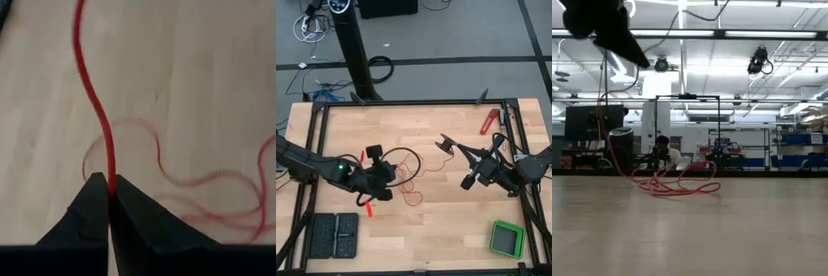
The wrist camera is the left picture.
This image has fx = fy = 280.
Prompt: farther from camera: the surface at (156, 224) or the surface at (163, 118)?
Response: The surface at (163, 118) is more distant.

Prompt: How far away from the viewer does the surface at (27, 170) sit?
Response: Estimated at 35 cm.

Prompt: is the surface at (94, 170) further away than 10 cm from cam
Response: Yes.

